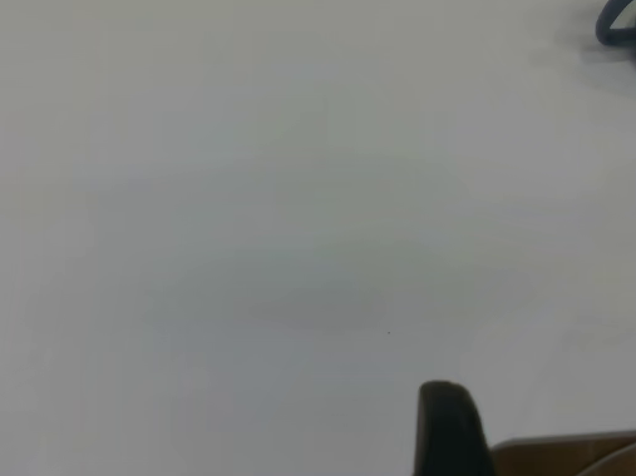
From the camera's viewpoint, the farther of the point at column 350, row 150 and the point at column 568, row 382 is the point at column 350, row 150.
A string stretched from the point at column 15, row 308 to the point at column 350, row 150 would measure 25.2 centimeters.
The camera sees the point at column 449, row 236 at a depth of 52.1 centimeters.
